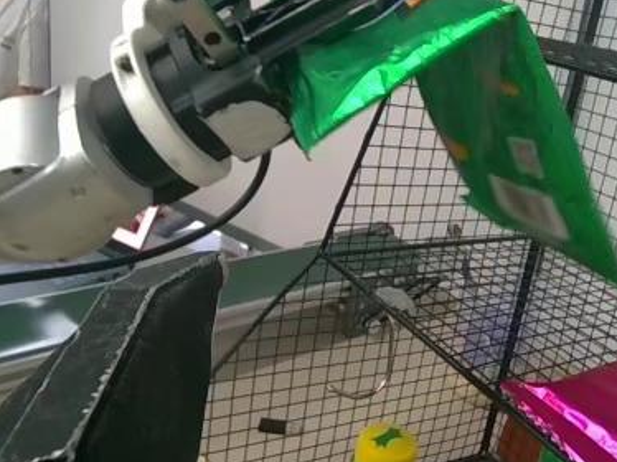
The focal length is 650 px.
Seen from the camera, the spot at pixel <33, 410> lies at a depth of 67 mm.
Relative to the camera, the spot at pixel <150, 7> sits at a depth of 223 mm.
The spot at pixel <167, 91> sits 224 mm from the camera.
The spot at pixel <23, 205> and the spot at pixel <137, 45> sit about 68 mm from each other.
